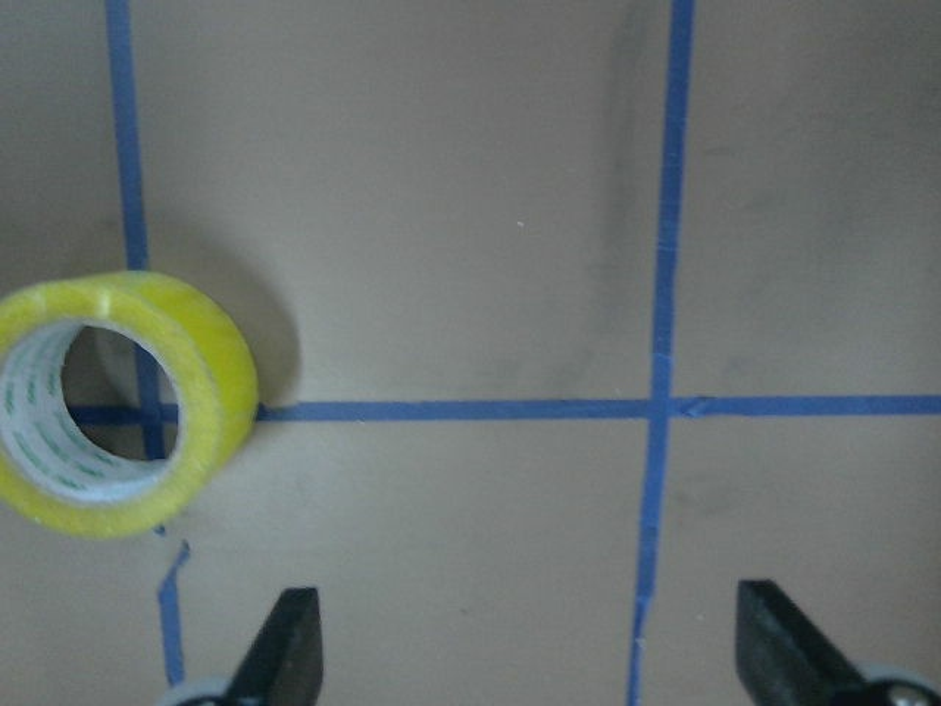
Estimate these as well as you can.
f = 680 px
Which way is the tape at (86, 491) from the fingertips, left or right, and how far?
0.183 metres left, more or less.
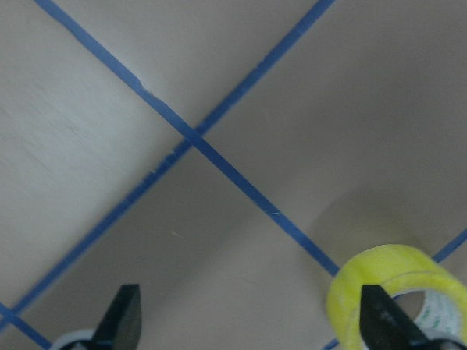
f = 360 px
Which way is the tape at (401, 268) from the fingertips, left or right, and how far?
0.134 metres right, more or less.
